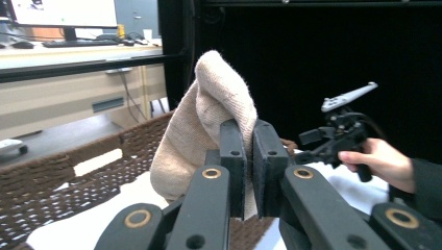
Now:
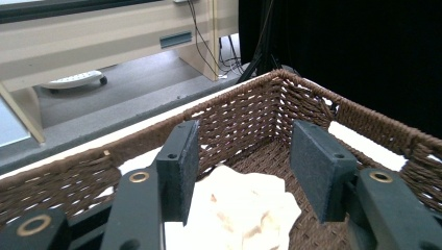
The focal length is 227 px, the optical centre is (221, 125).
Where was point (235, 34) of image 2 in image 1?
[164, 98]
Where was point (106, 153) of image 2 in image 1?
[67, 156]
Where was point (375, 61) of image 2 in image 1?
[270, 111]
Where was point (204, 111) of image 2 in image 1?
[132, 132]
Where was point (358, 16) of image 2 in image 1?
[252, 80]
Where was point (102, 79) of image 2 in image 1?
[22, 148]
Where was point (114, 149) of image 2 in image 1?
[72, 153]
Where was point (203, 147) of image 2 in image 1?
[133, 157]
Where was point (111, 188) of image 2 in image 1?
[67, 182]
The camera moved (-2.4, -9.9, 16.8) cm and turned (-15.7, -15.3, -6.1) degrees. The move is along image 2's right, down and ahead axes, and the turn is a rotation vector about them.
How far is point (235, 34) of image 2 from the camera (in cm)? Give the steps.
Same point in image 1: (164, 98)
Lens distortion: small
With the camera's turn undone = (164, 98) rotated by (15.7, 15.3, 6.1) degrees = (231, 30)
Disparity in x = 231 - 235 = -4 px, too small to triangulate
Depth by eye ~ 169.6 cm
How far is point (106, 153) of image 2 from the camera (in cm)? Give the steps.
Same point in image 1: (67, 156)
Lens distortion: small
With the camera's turn undone = (67, 156) rotated by (15.7, 15.3, 6.1) degrees = (144, 82)
Disparity in y = 82 - 153 = -71 px
Pixels from centre = 82 - 125 = -43 px
Depth = (focal length * move down - pixels from centre * move ahead) / disparity = (227 * (-9.9) - (-43) * 16.8) / (-71) = (-2247.3 - (-722.4)) / (-71) = -1524.9 / (-71) = 21.5 cm
